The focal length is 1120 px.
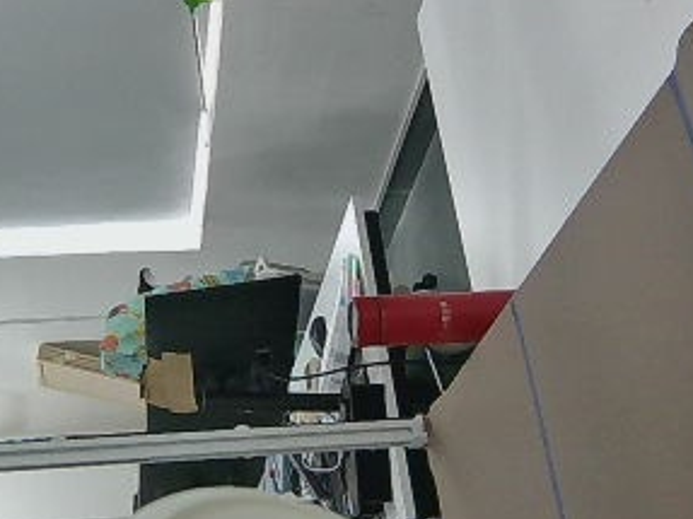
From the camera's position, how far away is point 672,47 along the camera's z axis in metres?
1.06

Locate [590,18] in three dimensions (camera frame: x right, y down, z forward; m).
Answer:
(0.261, -0.261, 1.220)

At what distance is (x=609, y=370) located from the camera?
986 millimetres

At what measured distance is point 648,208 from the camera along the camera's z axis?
0.90 meters

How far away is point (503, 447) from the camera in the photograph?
4.134 feet

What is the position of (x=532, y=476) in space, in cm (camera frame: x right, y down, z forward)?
(19.0, 22.3, 117.6)

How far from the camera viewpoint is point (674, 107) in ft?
2.80

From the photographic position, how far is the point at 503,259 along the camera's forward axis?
4.980ft

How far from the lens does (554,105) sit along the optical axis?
1.32 meters

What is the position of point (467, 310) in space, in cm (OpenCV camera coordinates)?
(14.9, 6.2, 140.6)

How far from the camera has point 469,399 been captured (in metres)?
1.36

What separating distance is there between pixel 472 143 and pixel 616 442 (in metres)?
0.71

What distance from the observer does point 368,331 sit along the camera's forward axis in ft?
4.57
